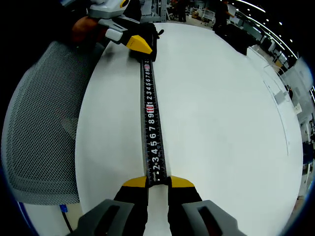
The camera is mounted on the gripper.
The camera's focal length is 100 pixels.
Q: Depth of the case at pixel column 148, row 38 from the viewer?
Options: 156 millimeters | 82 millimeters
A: 156 millimeters
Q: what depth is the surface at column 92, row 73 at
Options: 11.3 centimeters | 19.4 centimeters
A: 19.4 centimeters
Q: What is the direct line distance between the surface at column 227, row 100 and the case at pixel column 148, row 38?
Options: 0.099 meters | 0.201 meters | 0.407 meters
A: 0.201 meters
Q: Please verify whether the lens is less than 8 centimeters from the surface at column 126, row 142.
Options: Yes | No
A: No
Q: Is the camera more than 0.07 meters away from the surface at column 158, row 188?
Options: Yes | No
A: Yes
